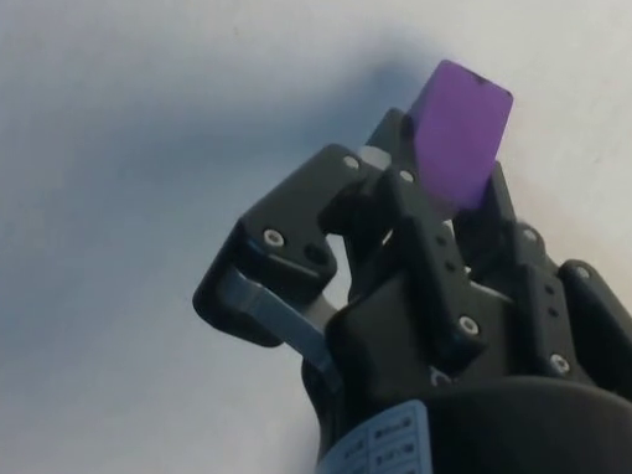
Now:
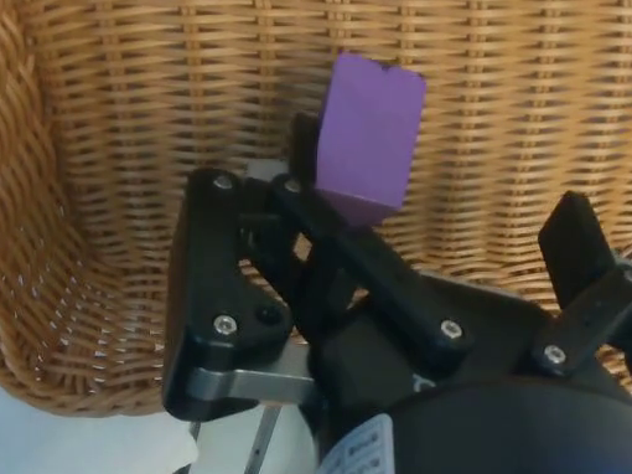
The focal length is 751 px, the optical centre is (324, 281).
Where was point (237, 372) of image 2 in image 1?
moved
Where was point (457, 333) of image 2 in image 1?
moved
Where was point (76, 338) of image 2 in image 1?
out of view
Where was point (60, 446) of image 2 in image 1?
out of view
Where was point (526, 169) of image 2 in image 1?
out of view
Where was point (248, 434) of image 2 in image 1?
out of view
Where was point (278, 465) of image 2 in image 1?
out of view
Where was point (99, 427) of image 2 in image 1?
out of view
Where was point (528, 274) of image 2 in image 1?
out of view
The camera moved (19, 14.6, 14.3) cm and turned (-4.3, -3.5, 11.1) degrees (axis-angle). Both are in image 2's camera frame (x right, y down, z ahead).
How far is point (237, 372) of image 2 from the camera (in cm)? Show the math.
Same point in image 1: it moved, so can't triangulate
Depth by eye ≈ 14.0 cm
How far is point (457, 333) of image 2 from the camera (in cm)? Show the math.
Same point in image 1: it moved, so can't triangulate
Depth by eye ≈ 14.0 cm
